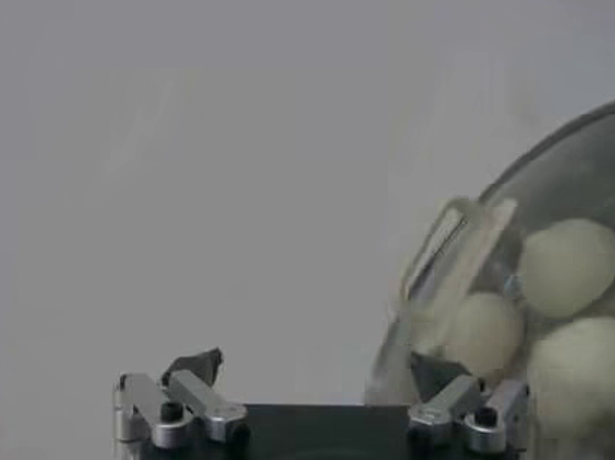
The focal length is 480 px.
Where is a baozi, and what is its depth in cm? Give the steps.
Pixel: (570, 265)
Opposite edges: (550, 226), (590, 305)
Size in pixels = √((590 - 550)² + (305 - 226)²) = 89 px
Physical size ≈ 6.8 cm
Depth = focal length · physical size / size in pixels = 480 · 6.8 / 89 = 36.7 cm
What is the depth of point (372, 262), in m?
0.651
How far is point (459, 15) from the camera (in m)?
0.700
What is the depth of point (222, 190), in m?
0.633
